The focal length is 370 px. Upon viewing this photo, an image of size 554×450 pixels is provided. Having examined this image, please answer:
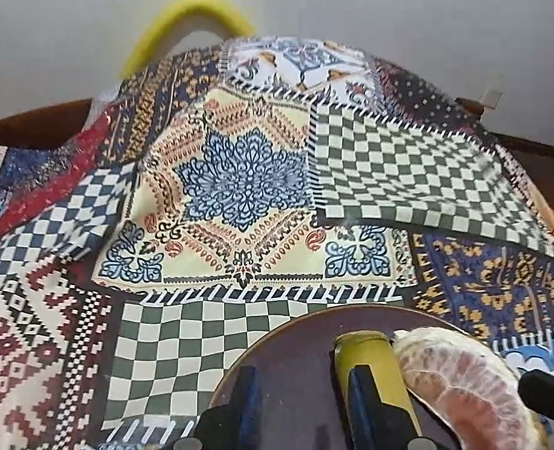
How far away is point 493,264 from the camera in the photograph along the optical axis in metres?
0.286

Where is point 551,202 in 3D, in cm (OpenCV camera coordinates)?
(126.1, -15.9, 139.0)

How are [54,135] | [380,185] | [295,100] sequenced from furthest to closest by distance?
[54,135], [295,100], [380,185]

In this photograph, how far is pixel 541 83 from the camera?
1348mm

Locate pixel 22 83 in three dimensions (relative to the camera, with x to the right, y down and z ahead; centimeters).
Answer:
(-95.7, -57.1, 108.6)

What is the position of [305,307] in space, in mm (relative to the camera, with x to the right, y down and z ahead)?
(19, 56, 250)

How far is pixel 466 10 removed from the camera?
3.655ft

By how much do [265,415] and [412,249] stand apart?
0.180 meters

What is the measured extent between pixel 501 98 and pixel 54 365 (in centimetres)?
183.7

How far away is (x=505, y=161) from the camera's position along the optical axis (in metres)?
0.445

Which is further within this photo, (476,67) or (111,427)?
(476,67)

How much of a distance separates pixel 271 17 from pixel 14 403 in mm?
1273

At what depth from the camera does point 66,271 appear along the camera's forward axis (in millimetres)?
234

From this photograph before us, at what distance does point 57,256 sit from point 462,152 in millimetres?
426

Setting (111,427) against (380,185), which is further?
(380,185)

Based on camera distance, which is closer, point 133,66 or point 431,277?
point 431,277

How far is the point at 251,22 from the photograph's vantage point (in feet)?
3.724

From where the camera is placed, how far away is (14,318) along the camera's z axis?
0.194 meters

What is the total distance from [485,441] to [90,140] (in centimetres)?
48.4

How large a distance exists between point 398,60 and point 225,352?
1.389 meters

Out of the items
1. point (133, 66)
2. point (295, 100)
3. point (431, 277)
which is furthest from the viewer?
point (133, 66)

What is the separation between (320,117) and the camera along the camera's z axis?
0.399 m

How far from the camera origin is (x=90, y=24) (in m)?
1.014
